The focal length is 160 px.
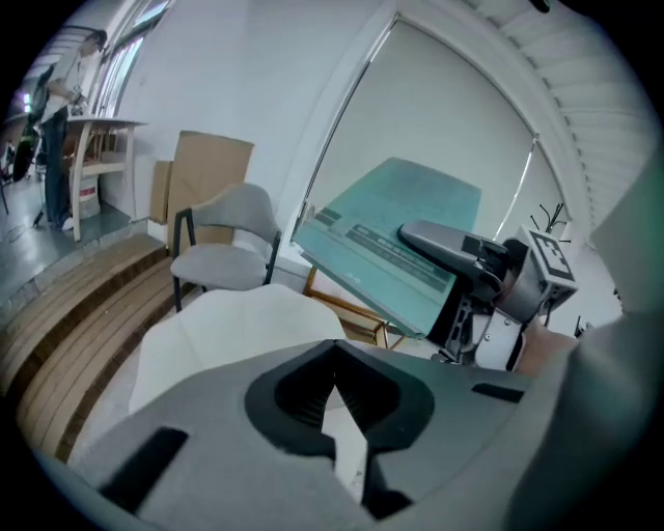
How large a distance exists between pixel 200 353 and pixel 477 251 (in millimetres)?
720

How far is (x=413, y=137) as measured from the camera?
82.0cm

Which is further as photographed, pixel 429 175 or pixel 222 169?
pixel 222 169

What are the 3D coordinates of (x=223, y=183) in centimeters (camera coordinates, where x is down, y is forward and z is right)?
(-51.4, 77.2, -67.8)

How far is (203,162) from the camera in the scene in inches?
27.37

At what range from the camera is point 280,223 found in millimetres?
907

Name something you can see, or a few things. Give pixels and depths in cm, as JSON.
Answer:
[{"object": "book", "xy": [374, 207], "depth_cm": 17.2}]

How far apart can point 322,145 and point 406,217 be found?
3.234 ft

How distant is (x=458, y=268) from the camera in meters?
0.11

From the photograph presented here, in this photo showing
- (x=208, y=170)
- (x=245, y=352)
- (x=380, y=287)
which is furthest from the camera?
(x=208, y=170)

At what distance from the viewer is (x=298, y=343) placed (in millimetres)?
588

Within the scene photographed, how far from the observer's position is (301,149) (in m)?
0.72

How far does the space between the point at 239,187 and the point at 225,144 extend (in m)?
0.30

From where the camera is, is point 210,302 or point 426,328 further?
point 210,302

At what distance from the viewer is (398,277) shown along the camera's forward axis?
132 mm

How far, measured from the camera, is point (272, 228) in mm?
760

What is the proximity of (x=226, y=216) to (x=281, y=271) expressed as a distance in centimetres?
50.2

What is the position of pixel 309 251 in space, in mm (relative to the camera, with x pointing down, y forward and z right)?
(-16, 162, -26)
